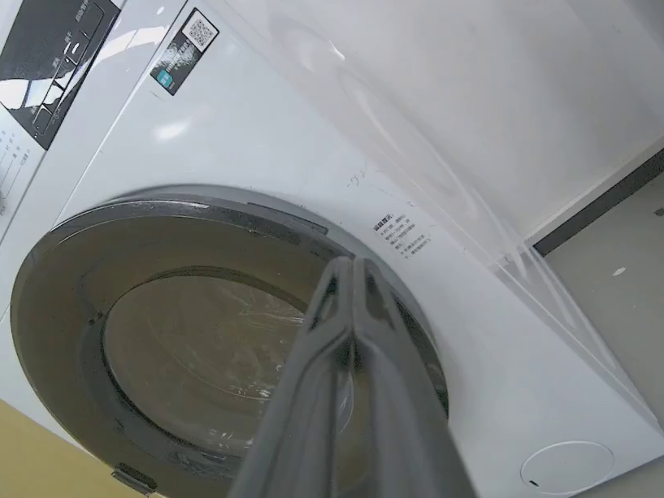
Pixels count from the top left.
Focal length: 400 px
Prompt: What depth would a depth sensor at the camera report for the point at [164, 217]?
A) 0.35 m
B) 1.33 m
C) 0.85 m
D) 0.54 m
Response: A) 0.35 m

Prompt: From the point at [438, 249], how far is the point at [492, 443]?
A) 0.28 m
B) 0.60 m
Response: A) 0.28 m

Prompt: From where this photo was taken, how far away is the point at [141, 401]?
A) 1.04 m
B) 0.53 m
Response: B) 0.53 m

Prompt: What distance is the point at [492, 443] from the camera at?
A) 0.48 m
B) 0.83 m
Response: A) 0.48 m

